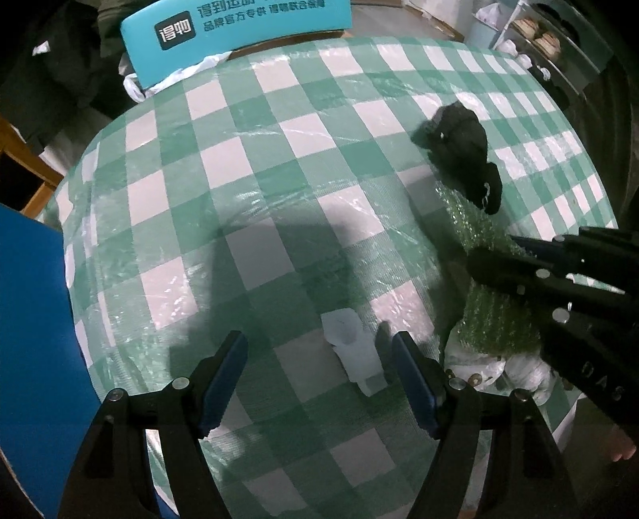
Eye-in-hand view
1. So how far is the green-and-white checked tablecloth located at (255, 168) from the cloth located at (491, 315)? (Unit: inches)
6.4
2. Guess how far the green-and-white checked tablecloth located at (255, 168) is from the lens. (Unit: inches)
5.7
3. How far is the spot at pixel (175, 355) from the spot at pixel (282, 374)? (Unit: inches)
2.4
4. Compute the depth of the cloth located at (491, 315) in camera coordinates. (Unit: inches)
3.9
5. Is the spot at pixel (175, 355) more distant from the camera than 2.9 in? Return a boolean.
true
